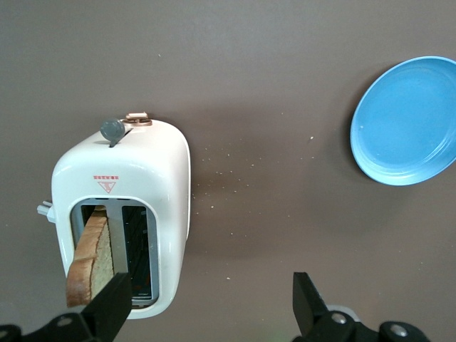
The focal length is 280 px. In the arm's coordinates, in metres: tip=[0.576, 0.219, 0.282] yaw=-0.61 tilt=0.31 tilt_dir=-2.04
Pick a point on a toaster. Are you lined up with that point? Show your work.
Toaster: at (129, 169)
Going straight down, the gripper lands at: (214, 142)
Offset right in the image: about -0.081 m
Offset up in the image: about 0.024 m, ignoring height (the point only appears below the landing spot because of the viewpoint)
Image right, in the arm's axes = (cos(yaw), sin(yaw)) = (cos(-0.61), sin(-0.61)) = (0.820, -0.573)
Image up, in the arm's axes = (-sin(yaw), cos(yaw)) = (0.573, 0.820)
Move = offset right * image right + offset up * image up = -0.081 * (0.820, -0.573) + 0.024 * (0.573, 0.820) = (-0.053, 0.066) m
Target = tip + move = (0.576, 0.219) + (-0.053, 0.066) = (0.523, 0.285) m
Length of the move = sqrt((-0.053)^2 + 0.066^2) = 0.085 m
Lined up (within 0.02 m)? 0.085 >= 0.02, so no
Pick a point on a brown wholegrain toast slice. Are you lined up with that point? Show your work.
Brown wholegrain toast slice: at (90, 271)
Going straight down, the gripper lands at: (214, 142)
Offset right in the image: about -0.110 m
Offset up in the image: about -0.047 m
Image right, in the arm's axes = (cos(yaw), sin(yaw)) = (cos(-0.61), sin(-0.61)) = (0.820, -0.573)
Image up, in the arm's axes = (-sin(yaw), cos(yaw)) = (0.573, 0.820)
Move = offset right * image right + offset up * image up = -0.110 * (0.820, -0.573) + (-0.047) * (0.573, 0.820) = (-0.117, 0.024) m
Target = tip + move = (0.576, 0.219) + (-0.117, 0.024) = (0.459, 0.243) m
Length of the move = sqrt((-0.117)^2 + 0.024^2) = 0.119 m
Lined up (within 0.02 m)? 0.119 >= 0.02, so no
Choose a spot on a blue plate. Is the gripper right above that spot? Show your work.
Blue plate: at (402, 135)
Going straight down, the gripper lands at: (214, 142)
Offset right in the image: about 0.302 m
Offset up in the image: about 0.002 m
Image right, in the arm's axes = (cos(yaw), sin(yaw)) = (cos(-0.61), sin(-0.61)) = (0.820, -0.573)
Image up, in the arm's axes = (-sin(yaw), cos(yaw)) = (0.573, 0.820)
Move = offset right * image right + offset up * image up = 0.302 * (0.820, -0.573) + 0.002 * (0.573, 0.820) = (0.249, -0.171) m
Target = tip + move = (0.576, 0.219) + (0.249, -0.171) = (0.825, 0.048) m
Length of the move = sqrt(0.249^2 + (-0.171)^2) = 0.302 m
Lined up (within 0.02 m)? 0.302 >= 0.02, so no
